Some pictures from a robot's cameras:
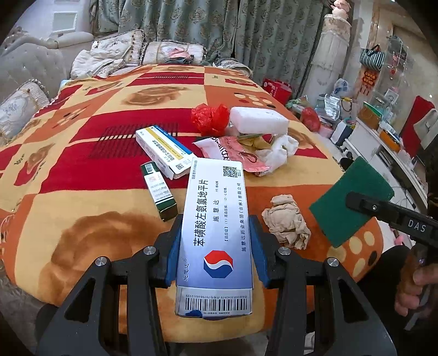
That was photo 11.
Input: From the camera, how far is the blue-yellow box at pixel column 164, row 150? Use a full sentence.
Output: The z-distance from the camera to the blue-yellow box at pixel column 164, row 150 is 0.230 m.
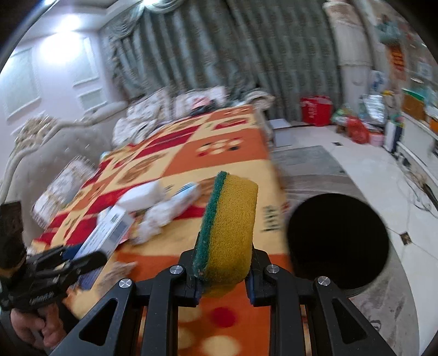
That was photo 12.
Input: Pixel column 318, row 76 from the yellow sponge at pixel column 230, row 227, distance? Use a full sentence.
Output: The yellow sponge at pixel column 230, row 227 lies at a distance from pixel column 318, row 76 of about 2.497 m.
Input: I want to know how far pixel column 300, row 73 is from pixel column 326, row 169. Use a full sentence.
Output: distance from pixel column 300, row 73 to pixel column 326, row 169 is roughly 1.462 m
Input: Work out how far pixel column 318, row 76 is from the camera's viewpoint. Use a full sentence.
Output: The estimated depth of pixel column 318, row 76 from the camera is 1.532 m.
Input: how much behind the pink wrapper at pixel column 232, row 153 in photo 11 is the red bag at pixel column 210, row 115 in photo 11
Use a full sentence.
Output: The range offset of the red bag at pixel column 210, row 115 in photo 11 beyond the pink wrapper at pixel column 232, row 153 in photo 11 is 0.047 m.
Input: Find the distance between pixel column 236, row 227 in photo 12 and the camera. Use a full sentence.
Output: The distance from the camera to pixel column 236, row 227 in photo 12 is 0.081 m.
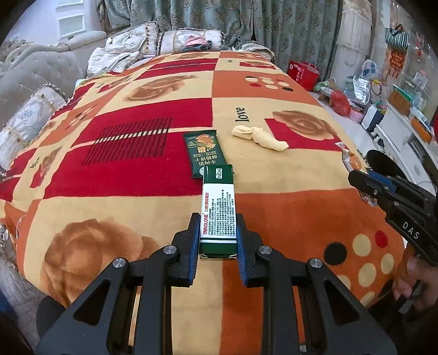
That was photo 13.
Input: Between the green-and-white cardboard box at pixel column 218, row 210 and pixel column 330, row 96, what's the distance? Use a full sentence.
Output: The green-and-white cardboard box at pixel column 218, row 210 and pixel column 330, row 96 sit about 2.125 m from each other.
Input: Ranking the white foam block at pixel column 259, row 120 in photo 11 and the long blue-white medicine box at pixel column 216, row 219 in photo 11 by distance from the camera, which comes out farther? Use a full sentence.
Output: Comparing how far the white foam block at pixel column 259, row 120 in photo 11 and the long blue-white medicine box at pixel column 216, row 219 in photo 11 are from the camera, the farther is the white foam block.
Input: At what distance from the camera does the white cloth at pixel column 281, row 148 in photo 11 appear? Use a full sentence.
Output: The white cloth at pixel column 281, row 148 in photo 11 is at a depth of 0.257 m.
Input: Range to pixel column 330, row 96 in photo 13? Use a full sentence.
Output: The z-distance from the camera to pixel column 330, row 96 in photo 13 is 1.460 m.
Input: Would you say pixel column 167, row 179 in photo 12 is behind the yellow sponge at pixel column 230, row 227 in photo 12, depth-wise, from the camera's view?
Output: yes
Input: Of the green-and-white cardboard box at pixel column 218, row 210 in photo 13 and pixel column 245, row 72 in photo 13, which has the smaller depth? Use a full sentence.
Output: Comparing the green-and-white cardboard box at pixel column 218, row 210 in photo 13 and pixel column 245, row 72 in photo 13, the smaller distance from the camera belongs to the green-and-white cardboard box at pixel column 218, row 210 in photo 13.
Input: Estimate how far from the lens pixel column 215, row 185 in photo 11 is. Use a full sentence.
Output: The distance between the camera and pixel column 215, row 185 in photo 11 comes out to 0.131 m.
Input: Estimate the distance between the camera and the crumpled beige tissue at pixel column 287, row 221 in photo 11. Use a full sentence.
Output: Judging by eye, the crumpled beige tissue at pixel column 287, row 221 in photo 11 is 0.163 m from the camera.
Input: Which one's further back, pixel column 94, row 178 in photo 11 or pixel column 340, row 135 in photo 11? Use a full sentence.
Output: Of pixel column 94, row 178 in photo 11 and pixel column 340, row 135 in photo 11, the more distant from the viewpoint is pixel column 340, row 135 in photo 11.
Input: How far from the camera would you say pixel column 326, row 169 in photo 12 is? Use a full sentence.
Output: The depth of pixel column 326, row 169 in photo 12 is 1.071 m.
